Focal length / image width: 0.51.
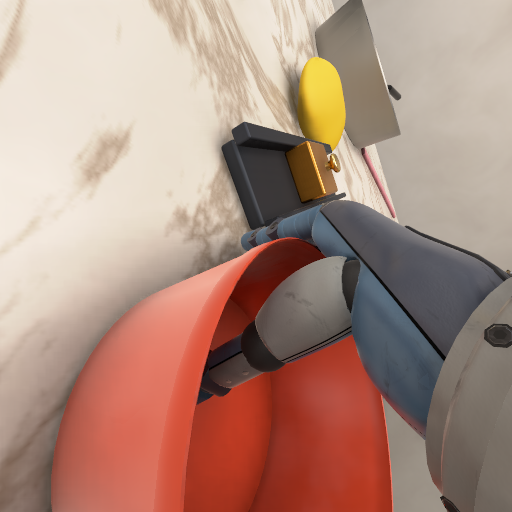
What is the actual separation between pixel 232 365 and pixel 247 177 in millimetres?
148

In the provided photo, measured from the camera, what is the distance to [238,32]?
11.45 inches

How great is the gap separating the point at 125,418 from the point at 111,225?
0.086 metres

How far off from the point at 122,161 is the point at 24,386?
10.2 centimetres

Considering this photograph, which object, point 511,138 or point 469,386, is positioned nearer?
point 469,386

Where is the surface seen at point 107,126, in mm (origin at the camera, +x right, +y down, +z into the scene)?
(-73, -64, 134)

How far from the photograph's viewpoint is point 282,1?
0.476 meters

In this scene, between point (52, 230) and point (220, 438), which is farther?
point (220, 438)

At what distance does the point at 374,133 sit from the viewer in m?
0.681

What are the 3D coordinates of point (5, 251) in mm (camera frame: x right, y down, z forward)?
(-84, -2, 91)

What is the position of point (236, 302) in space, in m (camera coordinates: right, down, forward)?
(-0.013, 0.030, 0.178)

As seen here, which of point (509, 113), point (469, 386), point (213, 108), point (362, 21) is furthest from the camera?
point (509, 113)

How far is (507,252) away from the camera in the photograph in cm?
163.4

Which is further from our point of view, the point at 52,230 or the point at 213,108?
the point at 213,108

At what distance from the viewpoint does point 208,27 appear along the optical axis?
0.788 feet

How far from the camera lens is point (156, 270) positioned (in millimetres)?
138

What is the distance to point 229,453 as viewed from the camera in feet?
0.479

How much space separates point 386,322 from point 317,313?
2.0 centimetres

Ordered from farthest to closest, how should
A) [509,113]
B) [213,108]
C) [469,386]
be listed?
[509,113] > [213,108] > [469,386]

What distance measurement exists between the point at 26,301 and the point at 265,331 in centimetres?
8.2

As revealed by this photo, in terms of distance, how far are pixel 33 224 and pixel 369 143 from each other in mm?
798

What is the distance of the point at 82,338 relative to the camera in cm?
10.4

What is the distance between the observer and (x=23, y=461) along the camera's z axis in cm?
8.3
